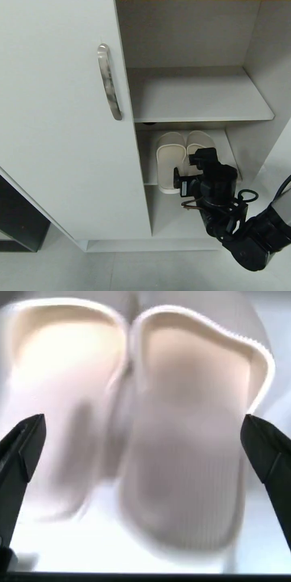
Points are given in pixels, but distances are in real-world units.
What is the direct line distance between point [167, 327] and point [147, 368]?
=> Approx. 3.3 centimetres
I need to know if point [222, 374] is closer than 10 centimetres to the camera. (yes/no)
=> No
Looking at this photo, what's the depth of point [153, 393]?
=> Approx. 18.5 centimetres
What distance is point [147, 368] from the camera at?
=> Approx. 18.5 centimetres
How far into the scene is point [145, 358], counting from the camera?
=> Approx. 18.3 centimetres
